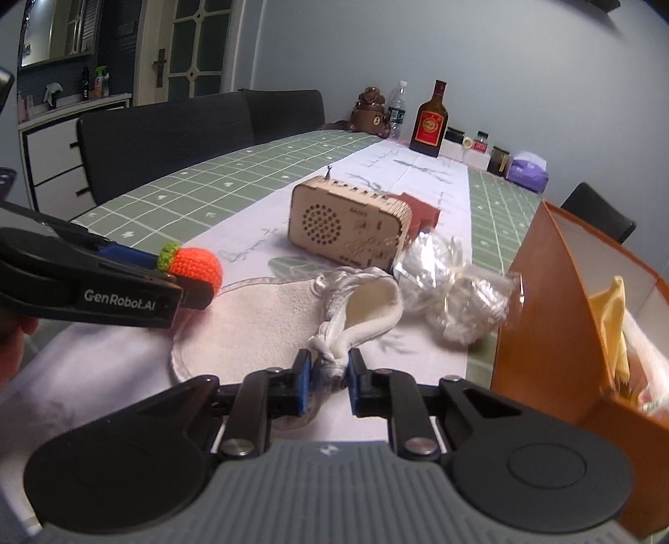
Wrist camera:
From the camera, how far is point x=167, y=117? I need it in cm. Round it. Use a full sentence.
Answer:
The estimated depth of point x=167, y=117 from the camera is 46 centimeters.
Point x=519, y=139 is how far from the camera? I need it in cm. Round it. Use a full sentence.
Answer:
Relative to the camera, point x=519, y=139 sits at a depth of 89 centimeters.
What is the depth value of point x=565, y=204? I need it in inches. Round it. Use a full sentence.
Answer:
In this image, the depth of point x=565, y=204 is roughly 31 inches.
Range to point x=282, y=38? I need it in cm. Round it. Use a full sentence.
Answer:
The depth of point x=282, y=38 is 100 centimeters.
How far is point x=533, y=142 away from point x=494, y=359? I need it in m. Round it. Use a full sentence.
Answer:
distance from point x=533, y=142 to point x=494, y=359 is roughly 1.03 meters
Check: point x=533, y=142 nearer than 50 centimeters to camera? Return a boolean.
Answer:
false
